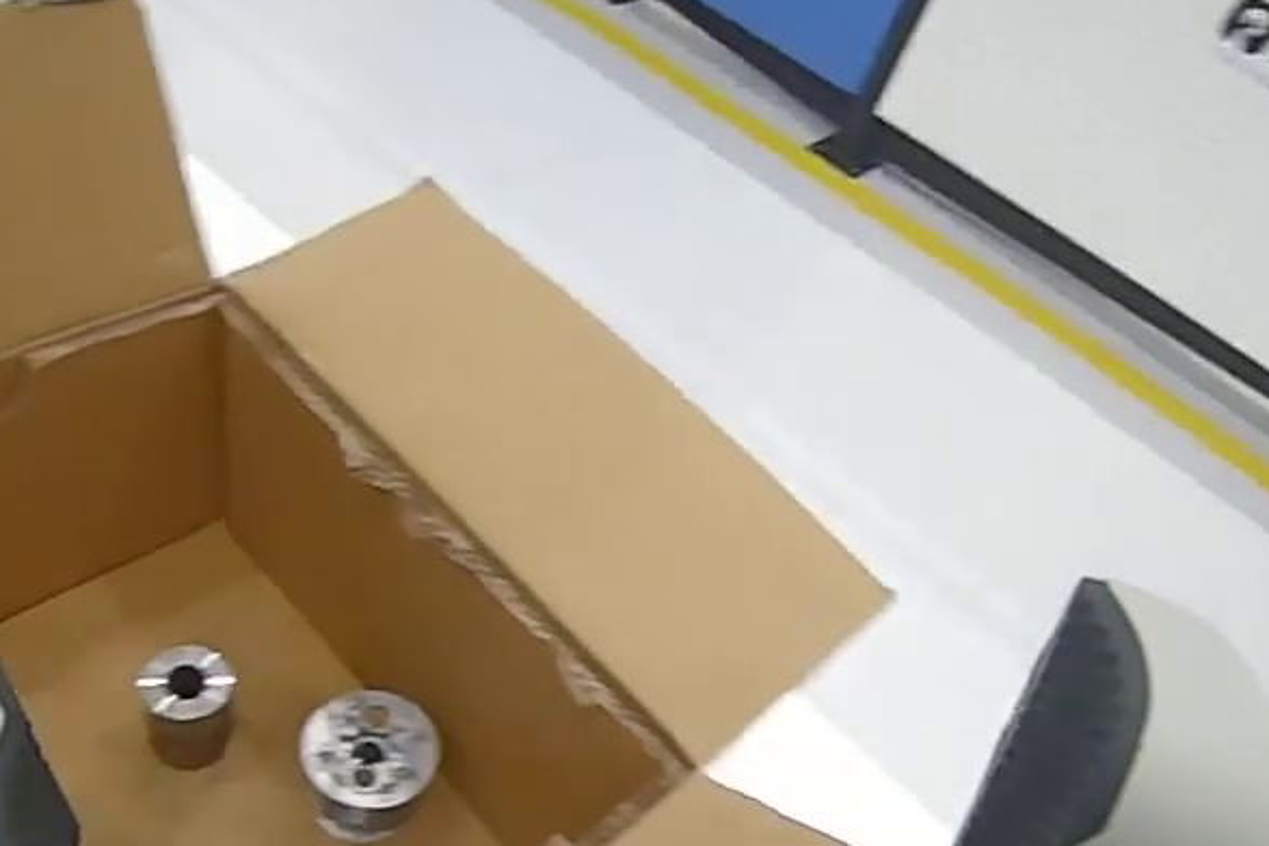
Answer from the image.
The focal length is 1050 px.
**Question:** Would a person facing the camera see the cylinder near <186, 702> to the right of the disc near <377, 760>?
**Answer:** yes

**Question:** Which direction of camera yaw, left or right, would bring the cylinder near <186, 702> closer to the middle of the image?
**Answer:** left

